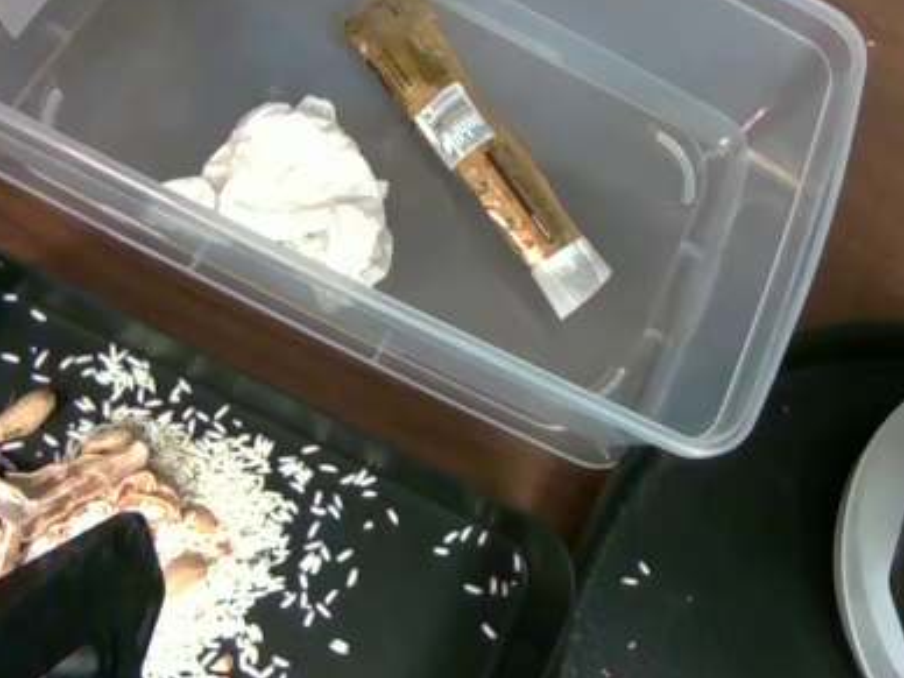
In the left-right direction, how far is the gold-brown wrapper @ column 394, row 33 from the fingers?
0.062 m left.
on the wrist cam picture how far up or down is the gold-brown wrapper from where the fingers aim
0.024 m up.
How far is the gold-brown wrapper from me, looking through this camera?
0.339 m.
